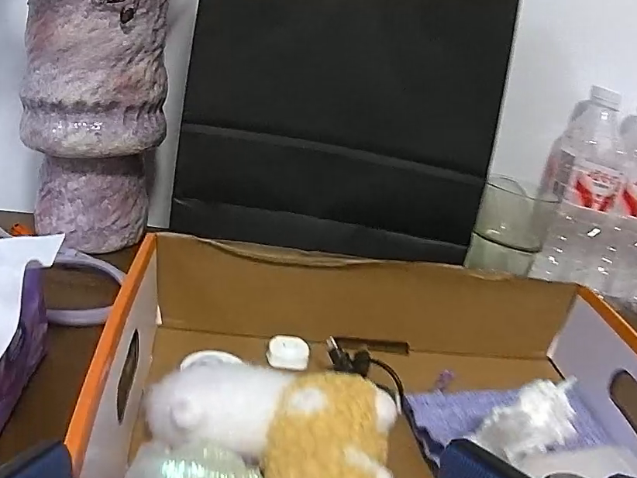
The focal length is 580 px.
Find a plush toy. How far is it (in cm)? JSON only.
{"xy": [318, 430], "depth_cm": 24.7}
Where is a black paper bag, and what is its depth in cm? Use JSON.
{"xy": [348, 66], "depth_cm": 42.4}
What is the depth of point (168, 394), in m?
0.274
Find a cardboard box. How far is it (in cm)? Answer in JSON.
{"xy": [189, 294], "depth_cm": 39.8}
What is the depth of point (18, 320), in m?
0.269
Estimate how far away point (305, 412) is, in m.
0.257
